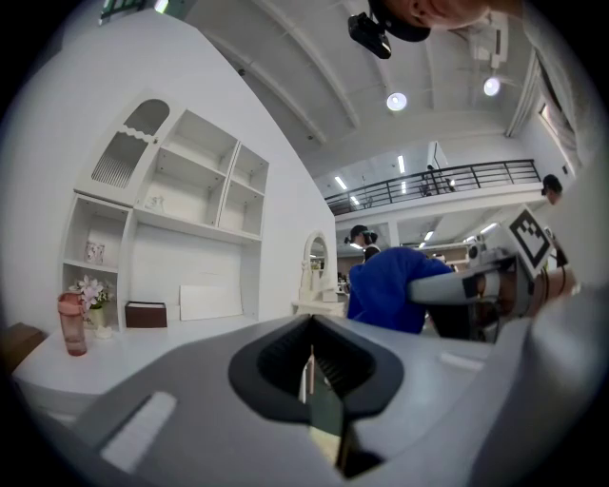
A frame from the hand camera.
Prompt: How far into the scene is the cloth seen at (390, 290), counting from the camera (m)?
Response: 0.127m

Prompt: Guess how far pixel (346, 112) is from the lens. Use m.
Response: 3.792m

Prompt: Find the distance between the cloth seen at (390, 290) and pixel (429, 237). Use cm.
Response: 638.7cm

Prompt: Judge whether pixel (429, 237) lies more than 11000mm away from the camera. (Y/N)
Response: N

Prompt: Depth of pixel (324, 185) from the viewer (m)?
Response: 5.935m

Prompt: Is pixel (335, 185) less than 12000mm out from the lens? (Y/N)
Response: Y

